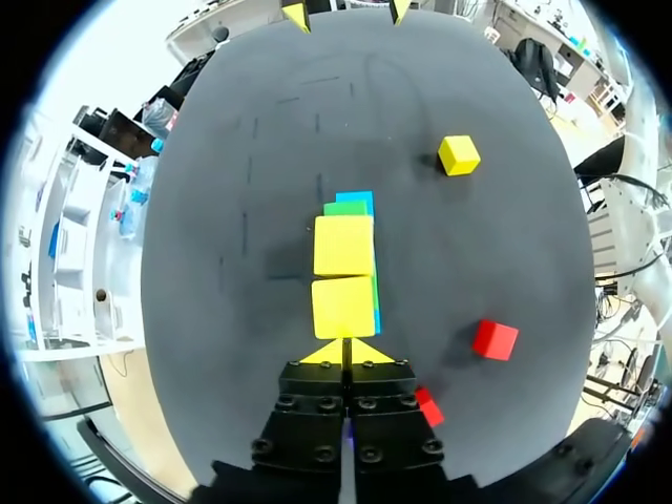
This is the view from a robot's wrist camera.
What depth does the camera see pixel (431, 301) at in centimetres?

The depth is 18.8 centimetres.

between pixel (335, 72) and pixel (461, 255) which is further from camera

Pixel (335, 72) is further away.

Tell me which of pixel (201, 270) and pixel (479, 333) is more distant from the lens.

Farther: pixel (201, 270)

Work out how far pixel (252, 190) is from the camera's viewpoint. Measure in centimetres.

The camera is 22.4 centimetres from pixel (252, 190).

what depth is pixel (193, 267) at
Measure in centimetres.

22.1 centimetres or so.

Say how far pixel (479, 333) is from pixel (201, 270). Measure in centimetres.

Approximately 30.6 centimetres.

